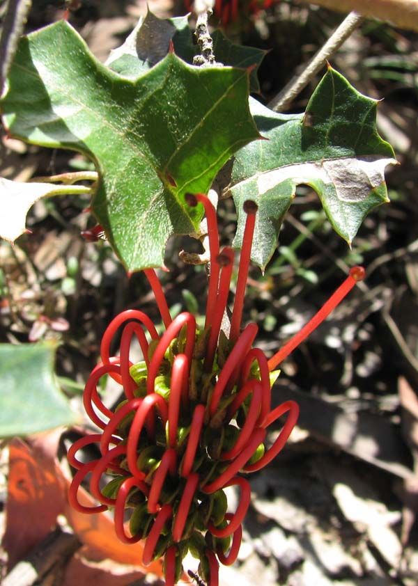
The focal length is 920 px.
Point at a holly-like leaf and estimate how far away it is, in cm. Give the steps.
Location: (313, 162)
Edges: (235, 239), (377, 102)
Size in pixels = sqrt((377 - 235)^2 + (239 - 102)^2) = 197 px
True size: about 3.4 cm
Distance from the camera = focal length * true size / size in pixels = 920 * 3.4 / 197 = 15.9 cm
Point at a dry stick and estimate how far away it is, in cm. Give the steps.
Location: (315, 62)
Edges: (274, 110), (359, 14)
Size in pixels = sqrt((359 - 274)^2 + (110 - 14)^2) = 128 px
True size: about 2.5 cm
Distance from the camera = focal length * true size / size in pixels = 920 * 2.5 / 128 = 18.0 cm
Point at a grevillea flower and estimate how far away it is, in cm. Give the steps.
Location: (188, 419)
Edges: (146, 564), (246, 202)
Size in pixels = sqrt((246 - 146)^2 + (564 - 202)^2) = 376 px
True size: about 6.0 cm
Distance from the camera = focal length * true size / size in pixels = 920 * 6.0 / 376 = 14.7 cm
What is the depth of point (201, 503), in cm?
15.1
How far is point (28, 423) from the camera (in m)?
0.102
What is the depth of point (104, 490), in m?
0.155
